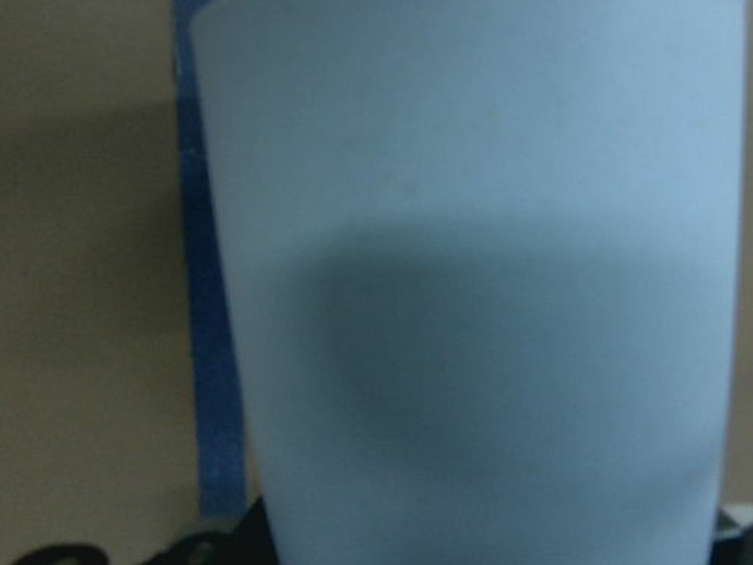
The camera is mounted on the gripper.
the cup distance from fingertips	10.6 cm
